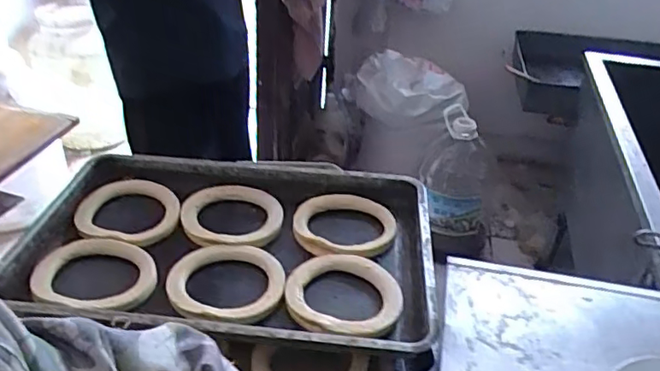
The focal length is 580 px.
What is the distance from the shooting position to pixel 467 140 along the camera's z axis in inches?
101.01

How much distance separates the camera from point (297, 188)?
1.108m

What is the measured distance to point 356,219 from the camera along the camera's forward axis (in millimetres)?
1068

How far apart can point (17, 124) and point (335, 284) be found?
1.367 metres

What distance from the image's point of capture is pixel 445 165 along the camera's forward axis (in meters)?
2.636

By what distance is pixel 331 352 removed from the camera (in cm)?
75.4

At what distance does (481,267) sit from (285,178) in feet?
1.471

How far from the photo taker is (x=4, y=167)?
1.695m

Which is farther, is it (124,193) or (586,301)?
(124,193)

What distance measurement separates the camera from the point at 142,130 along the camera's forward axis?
5.737 ft

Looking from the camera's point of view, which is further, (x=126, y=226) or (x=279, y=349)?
(x=126, y=226)

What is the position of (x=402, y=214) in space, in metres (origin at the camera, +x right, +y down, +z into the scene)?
(0.134, 0.055, 1.077)

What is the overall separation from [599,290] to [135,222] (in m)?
0.761

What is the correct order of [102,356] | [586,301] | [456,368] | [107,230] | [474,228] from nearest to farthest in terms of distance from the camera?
1. [102,356]
2. [456,368]
3. [586,301]
4. [107,230]
5. [474,228]

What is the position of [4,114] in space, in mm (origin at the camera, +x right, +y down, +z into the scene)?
(-1017, -220, 1810)

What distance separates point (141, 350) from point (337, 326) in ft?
1.446

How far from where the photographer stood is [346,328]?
2.581ft

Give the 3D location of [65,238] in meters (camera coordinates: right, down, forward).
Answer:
(-0.448, 0.089, 0.981)

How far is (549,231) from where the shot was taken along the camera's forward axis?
2.766 metres

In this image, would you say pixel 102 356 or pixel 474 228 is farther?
pixel 474 228

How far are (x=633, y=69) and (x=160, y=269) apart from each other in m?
2.436

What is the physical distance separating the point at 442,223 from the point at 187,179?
140.0 cm

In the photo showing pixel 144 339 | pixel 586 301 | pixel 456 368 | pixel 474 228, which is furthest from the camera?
pixel 474 228
